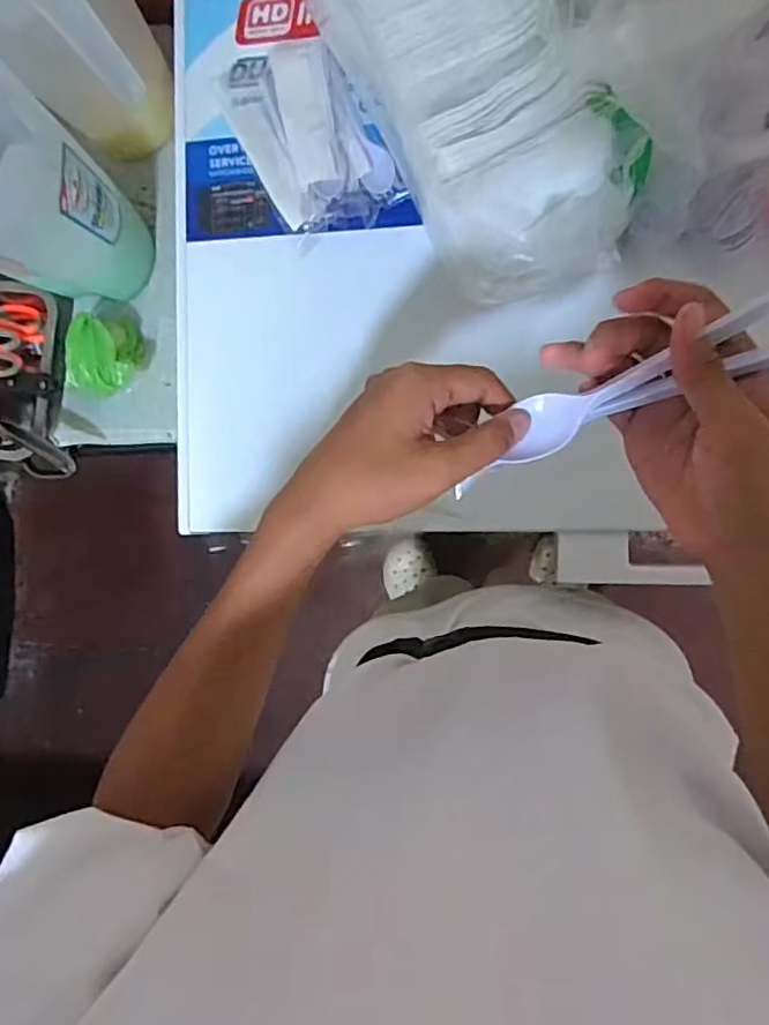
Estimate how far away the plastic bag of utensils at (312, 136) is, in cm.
57.0
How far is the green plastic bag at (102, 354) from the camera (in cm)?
73.8
